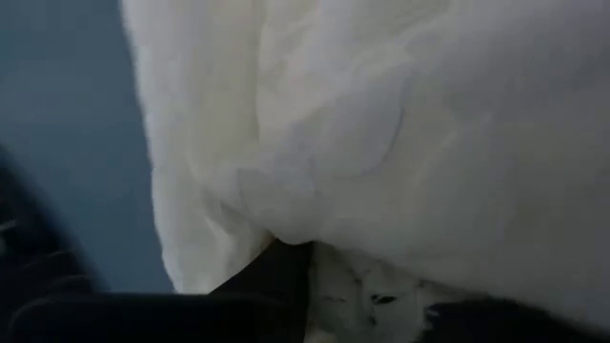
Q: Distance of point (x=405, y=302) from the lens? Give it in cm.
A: Close to 6.9 cm.
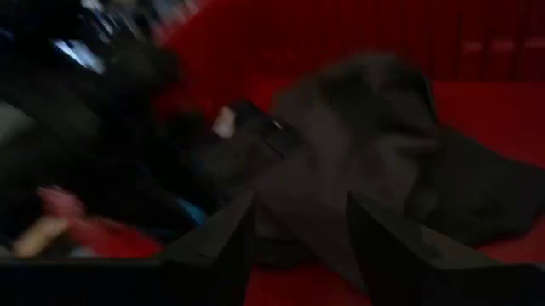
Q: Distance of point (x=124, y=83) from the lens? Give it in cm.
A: Close to 19.0 cm.
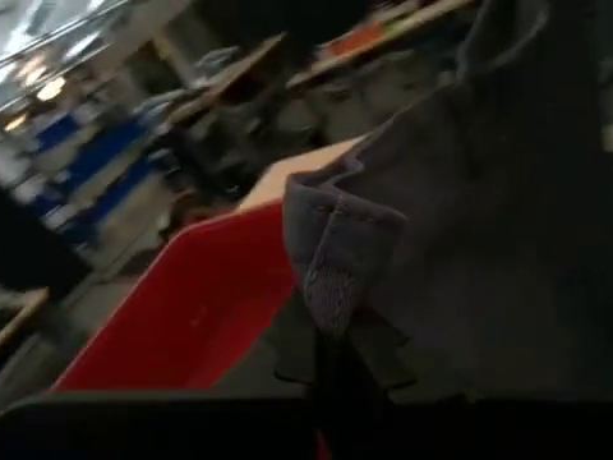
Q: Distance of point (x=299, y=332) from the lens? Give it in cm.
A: Close to 7.6 cm.
